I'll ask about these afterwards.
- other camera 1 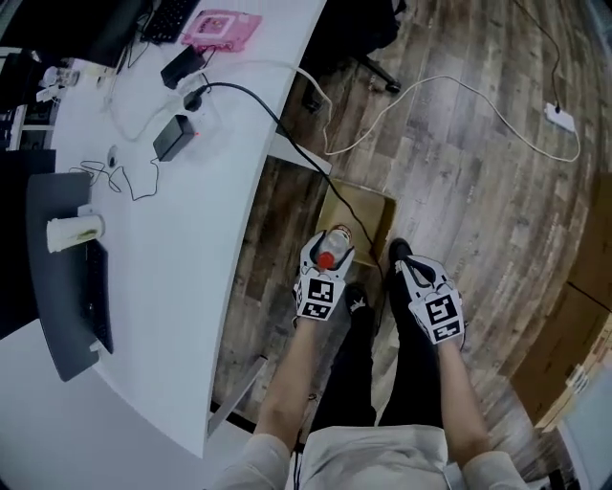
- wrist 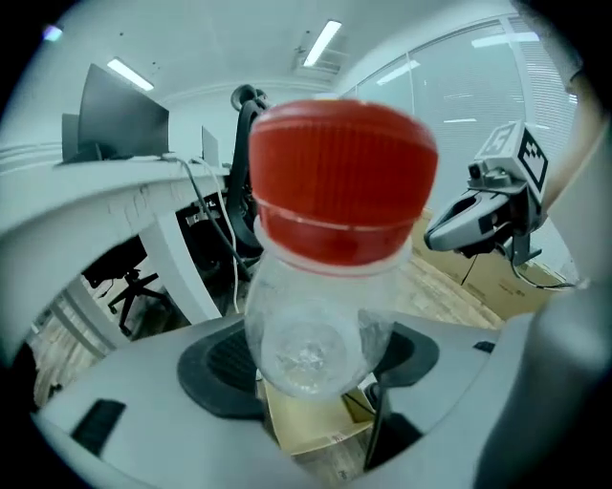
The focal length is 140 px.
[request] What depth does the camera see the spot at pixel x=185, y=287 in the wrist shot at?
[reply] Estimated at 20.7 cm.
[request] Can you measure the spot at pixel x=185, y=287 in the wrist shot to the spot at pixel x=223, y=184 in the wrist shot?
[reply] It's about 41.1 cm.
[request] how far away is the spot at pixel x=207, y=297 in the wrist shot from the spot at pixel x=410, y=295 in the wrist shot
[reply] About 113.3 cm.
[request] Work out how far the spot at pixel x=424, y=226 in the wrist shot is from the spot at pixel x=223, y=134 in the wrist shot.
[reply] Roughly 387.7 cm.
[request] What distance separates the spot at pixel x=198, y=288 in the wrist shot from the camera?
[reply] About 23.7 cm from the camera.
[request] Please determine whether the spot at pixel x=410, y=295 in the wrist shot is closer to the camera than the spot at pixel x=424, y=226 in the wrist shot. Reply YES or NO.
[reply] YES
